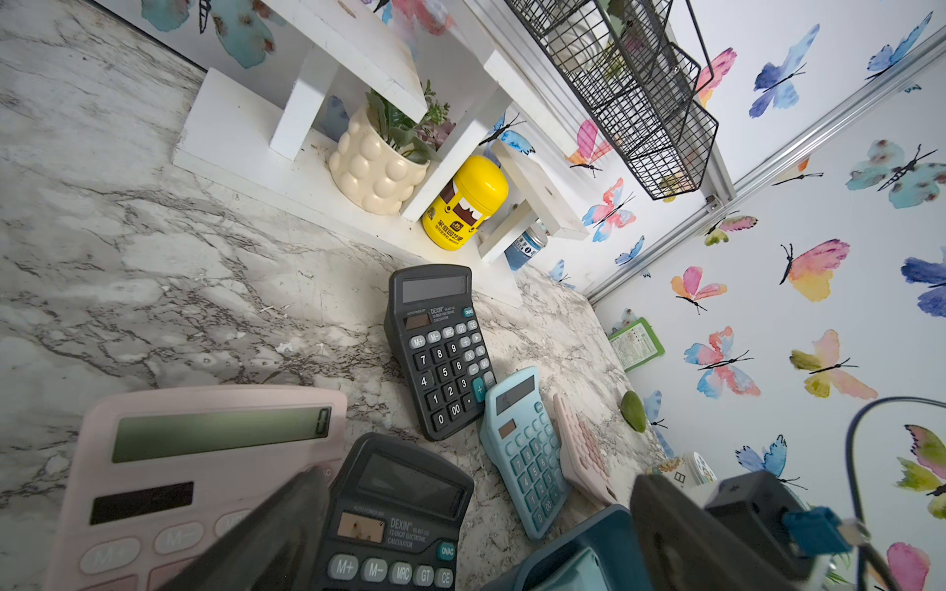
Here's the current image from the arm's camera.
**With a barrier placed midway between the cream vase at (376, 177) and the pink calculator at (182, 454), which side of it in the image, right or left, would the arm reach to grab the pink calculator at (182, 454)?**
left

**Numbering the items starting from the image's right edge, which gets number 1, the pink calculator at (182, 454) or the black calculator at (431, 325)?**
the black calculator

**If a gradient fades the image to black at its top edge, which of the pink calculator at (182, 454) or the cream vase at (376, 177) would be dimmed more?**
the cream vase

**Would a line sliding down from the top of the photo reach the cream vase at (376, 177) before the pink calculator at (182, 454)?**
yes

